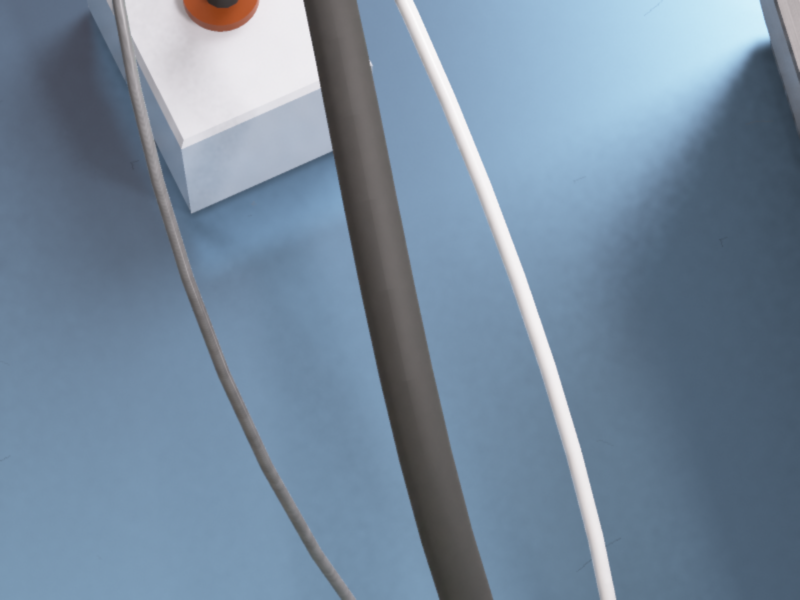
depth to the surface at (683,523): 101.3 cm
line length the surface at (143,90) to the surface at (502,237): 18.4 cm
closest to lens, the surface at (521,246) or the surface at (502,237): The surface at (502,237)
